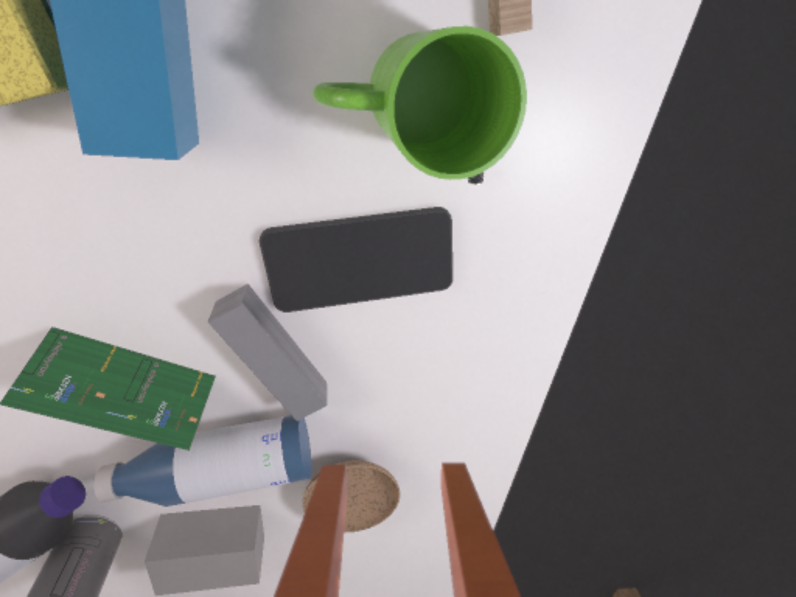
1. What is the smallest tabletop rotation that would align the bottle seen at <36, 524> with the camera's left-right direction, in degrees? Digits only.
35
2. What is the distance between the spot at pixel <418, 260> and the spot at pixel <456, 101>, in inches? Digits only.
4.6
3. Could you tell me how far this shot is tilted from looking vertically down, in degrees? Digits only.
29
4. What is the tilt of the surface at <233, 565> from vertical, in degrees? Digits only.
90
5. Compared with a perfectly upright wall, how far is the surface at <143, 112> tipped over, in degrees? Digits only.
90
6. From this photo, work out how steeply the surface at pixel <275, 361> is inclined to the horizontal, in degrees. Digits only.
1
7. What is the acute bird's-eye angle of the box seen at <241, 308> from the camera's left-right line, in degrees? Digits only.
63
